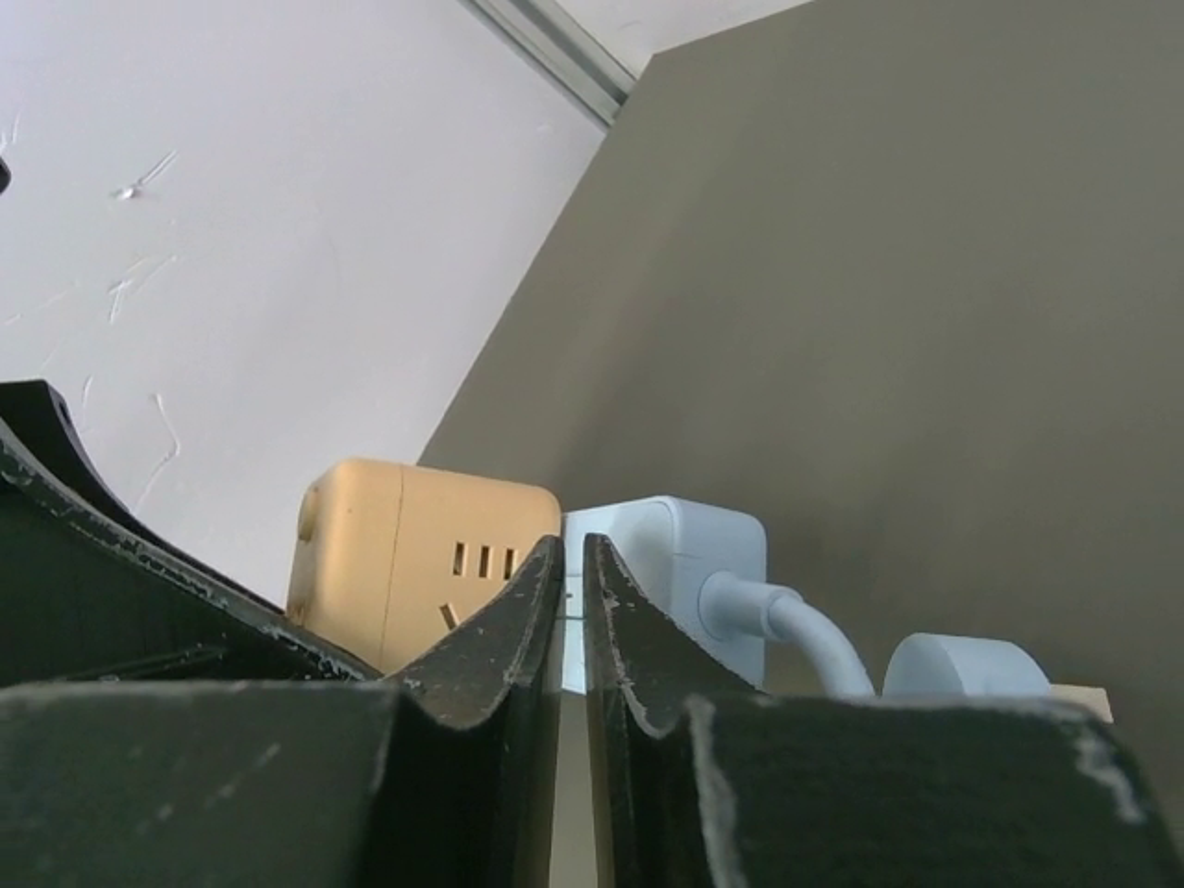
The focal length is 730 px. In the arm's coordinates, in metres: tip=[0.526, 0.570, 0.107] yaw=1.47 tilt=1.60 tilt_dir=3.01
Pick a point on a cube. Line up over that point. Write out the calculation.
Cube: pixel (398, 546)
Going straight down, the gripper lands at: (784, 664)
Error right in the image ≈ -0.030 m
Error up in the image ≈ 0.004 m
Image right, in the arm's axes = (cos(yaw), sin(yaw)) = (cos(1.47), sin(1.47)) = (0.101, 0.995)
Image up, in the arm's axes = (-sin(yaw), cos(yaw)) = (-0.995, 0.101)
Move = error right * image right + error up * image up = -0.030 * (0.101, 0.995) + 0.004 * (-0.995, 0.101) = (-0.007, -0.029) m
Goal = tip + move = (0.526, 0.570) + (-0.007, -0.029) = (0.519, 0.541) m
Distance to move = sqrt((-0.007)^2 + (-0.029)^2) = 0.030 m
Lined up before the move (within 0.02 m)? 0.030 >= 0.02, so no
